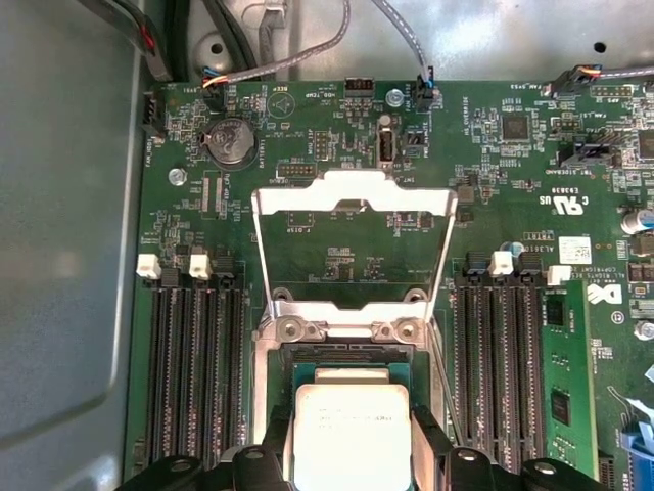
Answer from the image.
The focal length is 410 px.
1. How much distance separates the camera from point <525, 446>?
It's about 0.155 metres away.
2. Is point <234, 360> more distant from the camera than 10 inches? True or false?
False.
